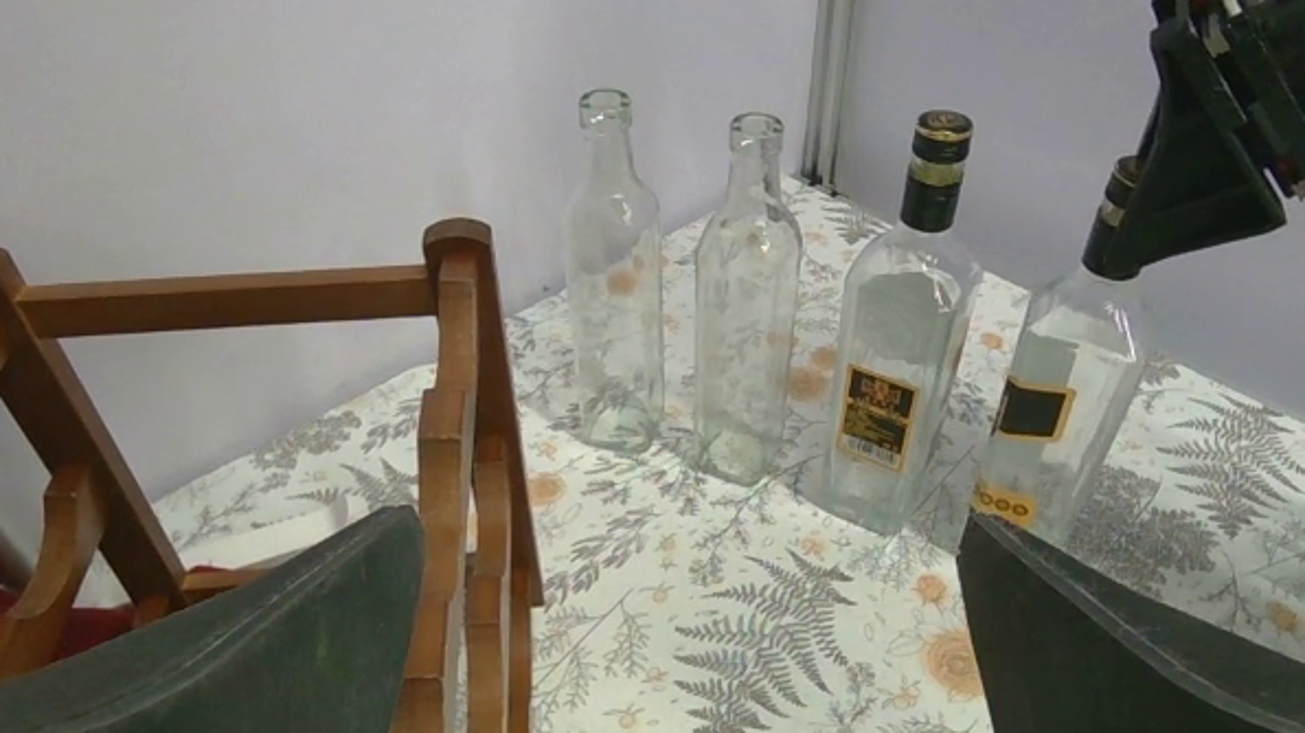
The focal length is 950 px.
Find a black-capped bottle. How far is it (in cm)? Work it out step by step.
Pixel: (898, 345)
Opposite edges: (843, 303), (966, 335)
Size in pixels = sqrt((966 - 843)^2 + (335 - 303)^2) = 127 px
True size: about 7.2 cm
Depth = focal length * true size / size in pixels = 950 * 7.2 / 127 = 53.9 cm
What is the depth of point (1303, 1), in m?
0.361
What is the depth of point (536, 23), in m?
0.693
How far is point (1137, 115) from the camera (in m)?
0.776
